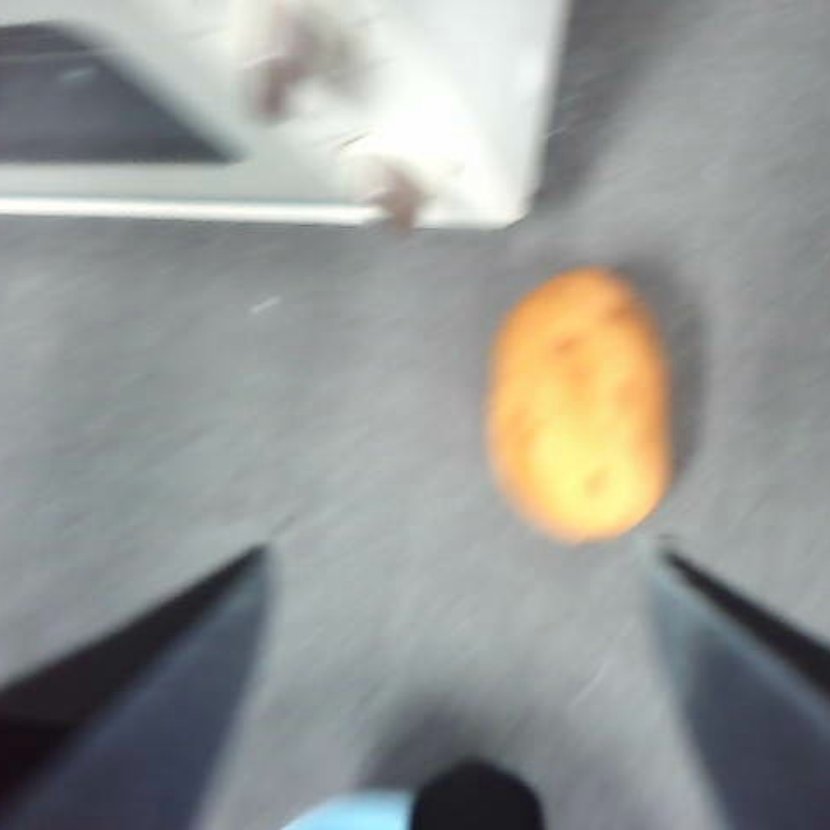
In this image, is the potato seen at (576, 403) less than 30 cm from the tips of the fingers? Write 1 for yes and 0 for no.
1

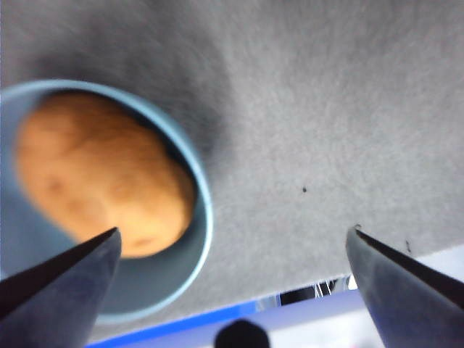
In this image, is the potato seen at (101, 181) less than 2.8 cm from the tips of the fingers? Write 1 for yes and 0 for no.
0

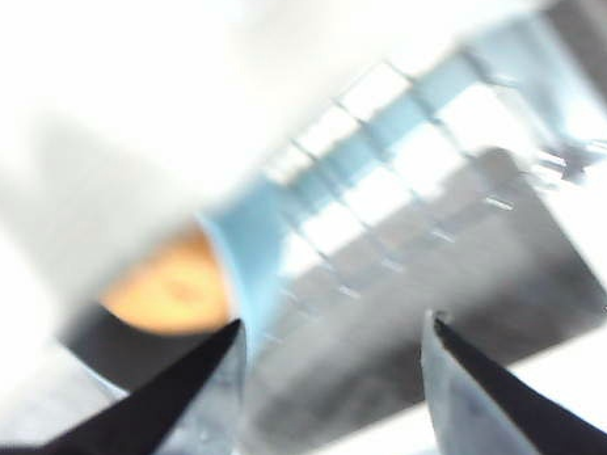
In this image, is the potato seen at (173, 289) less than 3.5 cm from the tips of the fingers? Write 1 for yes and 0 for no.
0

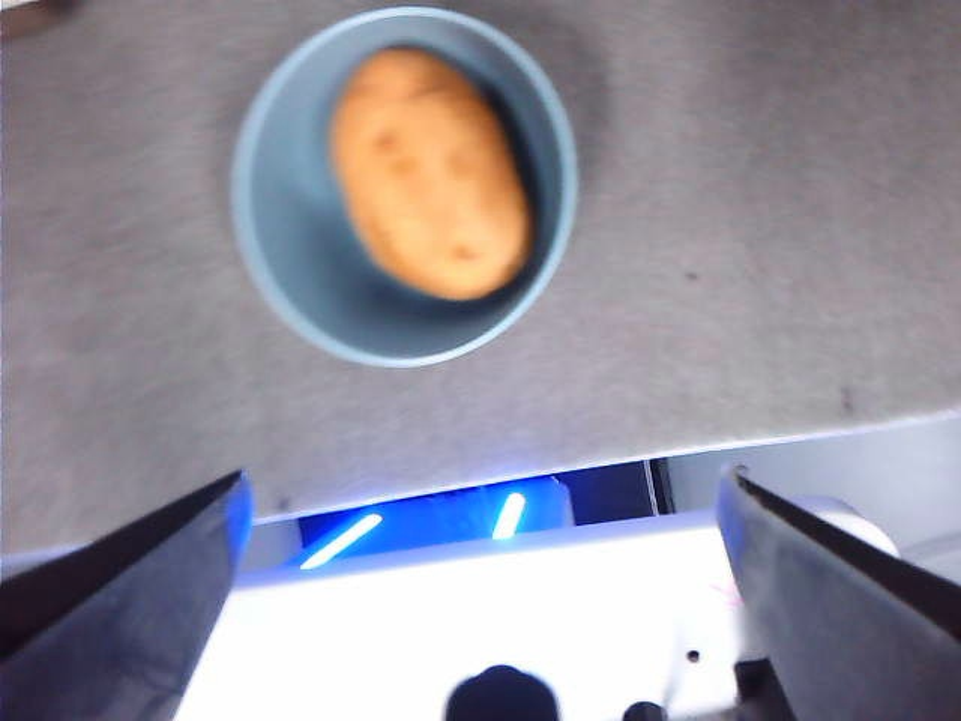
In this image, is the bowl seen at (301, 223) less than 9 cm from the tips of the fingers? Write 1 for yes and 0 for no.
0

